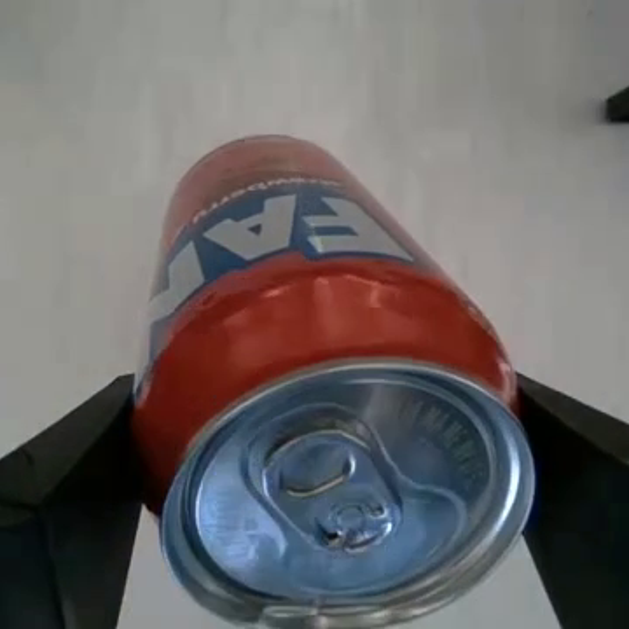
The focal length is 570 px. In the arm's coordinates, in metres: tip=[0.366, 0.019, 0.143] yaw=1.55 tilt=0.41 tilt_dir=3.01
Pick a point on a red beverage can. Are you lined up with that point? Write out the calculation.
Red beverage can: at (308, 315)
Going straight down, the gripper lands at: (326, 409)
Offset right in the picture ≈ -0.008 m
Offset up in the picture ≈ 0.017 m
Picture right, in the arm's axes = (cos(yaw), sin(yaw)) = (cos(1.55), sin(1.55)) = (0.021, 1.000)
Picture up, in the arm's axes = (-sin(yaw), cos(yaw)) = (-1.000, 0.021)
Move = offset right * picture right + offset up * picture up = -0.008 * (0.021, 1.000) + 0.017 * (-1.000, 0.021) = (-0.017, -0.008) m
Goal = tip + move = (0.366, 0.019) + (-0.017, -0.008) = (0.349, 0.011) m
Length of the move = sqrt((-0.017)^2 + (-0.008)^2) = 0.019 m
Lined up (within 0.02 m)? 0.019 < 0.02, so yes
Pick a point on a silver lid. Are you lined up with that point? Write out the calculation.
Silver lid: at (352, 490)
Going straight down, the gripper lands at: (326, 409)
Offset right in the picture ≈ -0.002 m
Offset up in the picture ≈ -0.006 m
Picture right, in the arm's axes = (cos(yaw), sin(yaw)) = (cos(1.55), sin(1.55)) = (0.021, 1.000)
Picture up, in the arm's axes = (-sin(yaw), cos(yaw)) = (-1.000, 0.021)
Move = offset right * picture right + offset up * picture up = -0.002 * (0.021, 1.000) + (-0.006) * (-1.000, 0.021) = (0.006, -0.002) m
Goal = tip + move = (0.366, 0.019) + (0.006, -0.002) = (0.372, 0.017) m
Length of the move = sqrt(0.006^2 + (-0.002)^2) = 0.006 m
Lined up (within 0.02 m)? 0.006 < 0.02, so yes
